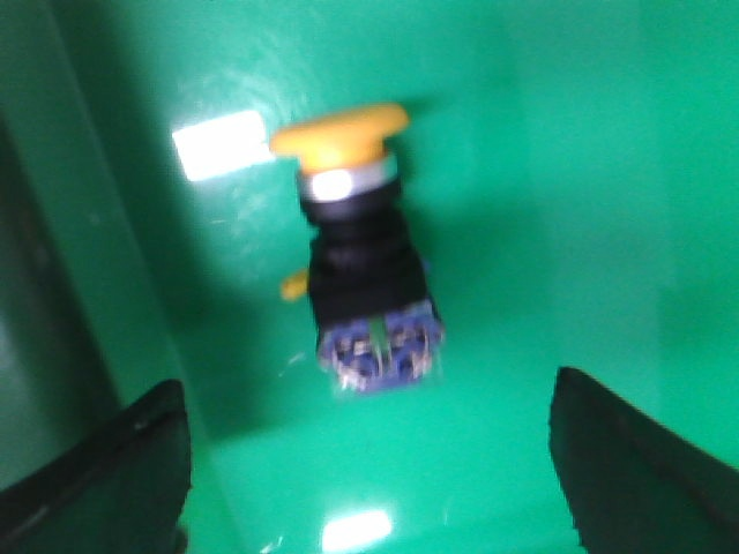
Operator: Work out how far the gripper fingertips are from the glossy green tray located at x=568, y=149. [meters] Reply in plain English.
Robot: From the end effector fingertips to the glossy green tray located at x=568, y=149 it is 0.111 meters.
